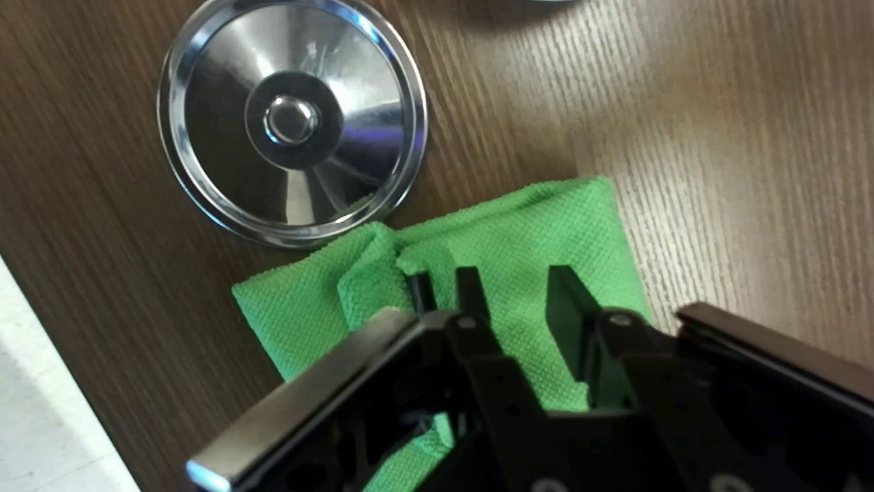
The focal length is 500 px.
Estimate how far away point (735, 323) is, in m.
0.12
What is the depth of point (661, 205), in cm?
20.3
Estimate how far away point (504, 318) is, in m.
0.13
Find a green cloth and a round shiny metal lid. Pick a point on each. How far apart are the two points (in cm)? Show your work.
Green cloth: at (547, 226), depth ≈ 17.8 cm
Round shiny metal lid: at (292, 118), depth ≈ 18.9 cm
Difference in the image plane ≈ 10.3 cm
Depth difference = 18.9 - 17.8 = 1.1 cm
Total distance = √(difference in the image plane² + depth difference²) = √(10.3² + 1.1²) = 10.4 cm
